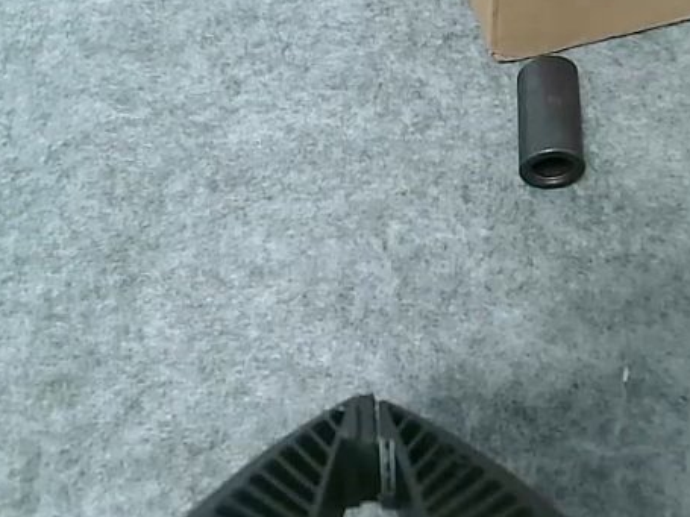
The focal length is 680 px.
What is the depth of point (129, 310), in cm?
19.0
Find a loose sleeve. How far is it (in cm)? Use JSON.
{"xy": [552, 120], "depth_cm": 19.0}
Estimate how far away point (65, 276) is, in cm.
19.7
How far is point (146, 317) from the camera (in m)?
0.189
